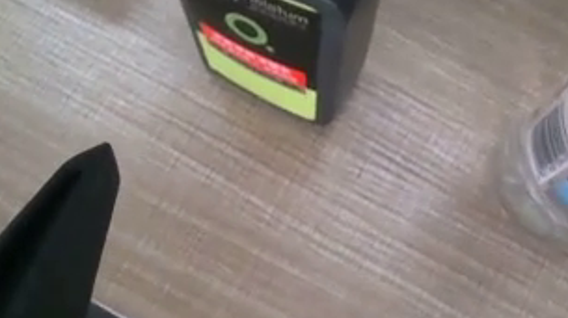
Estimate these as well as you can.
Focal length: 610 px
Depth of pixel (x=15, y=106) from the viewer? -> 266 mm
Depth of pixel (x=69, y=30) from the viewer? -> 275 mm
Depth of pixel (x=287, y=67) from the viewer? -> 215 mm
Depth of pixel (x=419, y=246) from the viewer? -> 248 mm
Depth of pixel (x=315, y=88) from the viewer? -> 221 mm
